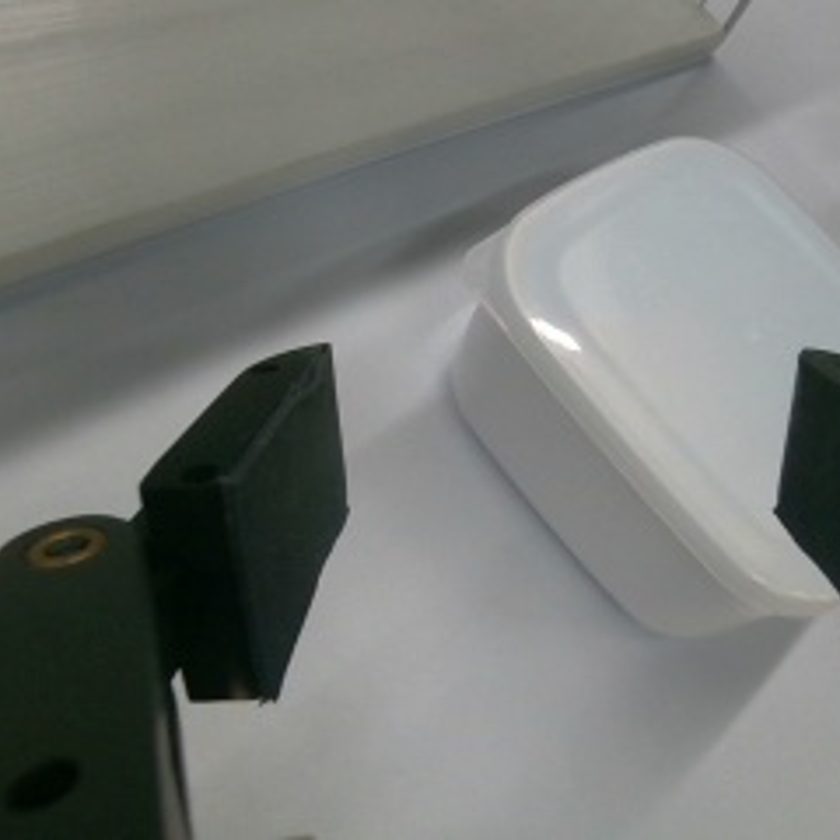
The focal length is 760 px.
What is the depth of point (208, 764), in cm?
17.0
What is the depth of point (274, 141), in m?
0.238
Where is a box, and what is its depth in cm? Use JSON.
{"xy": [701, 351], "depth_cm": 19.1}
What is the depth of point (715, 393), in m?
0.186
